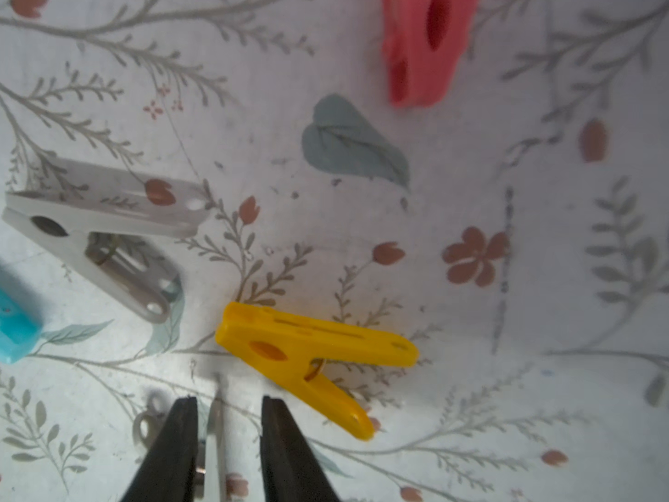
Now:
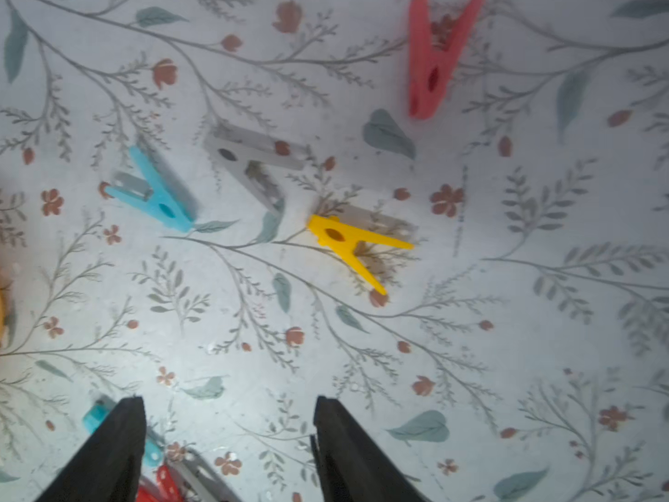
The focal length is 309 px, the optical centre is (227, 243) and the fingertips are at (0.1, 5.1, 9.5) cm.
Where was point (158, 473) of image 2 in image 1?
out of view
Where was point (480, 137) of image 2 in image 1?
[540, 128]
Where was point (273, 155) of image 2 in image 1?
[135, 214]
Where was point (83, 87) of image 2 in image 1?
out of view
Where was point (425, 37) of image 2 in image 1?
out of view
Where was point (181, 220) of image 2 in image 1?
[0, 342]
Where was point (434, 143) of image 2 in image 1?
[446, 150]
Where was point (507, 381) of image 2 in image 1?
out of view
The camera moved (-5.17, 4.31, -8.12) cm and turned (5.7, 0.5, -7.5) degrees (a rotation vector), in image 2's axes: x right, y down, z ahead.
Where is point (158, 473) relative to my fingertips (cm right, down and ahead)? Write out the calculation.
Match in image 1: out of view, so can't triangulate
Depth by eye: about 20.5 cm
Right of the camera: about -4.6 cm
Down from the camera: about 14.3 cm
From the fingertips = (right, down, depth) - fingertips = (-4.6, 14.3, 20.5) - (0.1, 5.1, 9.5) = (-4.7, 9.2, 11.0) cm
Between the fingers? no
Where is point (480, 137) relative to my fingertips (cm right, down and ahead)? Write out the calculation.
Match in image 1: (540, 128)
Lens distortion: small
With the camera's turn undone = (540, 128) rotated by (-5.7, -0.5, 7.5) degrees = (537, 202)
Shift in y = 202 - 137 = 65 px
Pixels from centre = 202 - 243 = -41 px
Depth = (focal length * move down - pixels from centre * move ahead) / shift = (309 * 4.31 - (-41) * (-8.12)) / 65 = (1331.79 - 332.92) / 65 = 998.87 / 65 = 15.4 cm
Right of the camera: about 12.7 cm
Down from the camera: about -4.9 cm
From the fingertips = (right, down, depth) - fingertips = (12.7, -4.9, 15.4) - (0.1, 5.1, 9.5) = (12.6, -10.0, 5.9) cm
Between the fingers? no
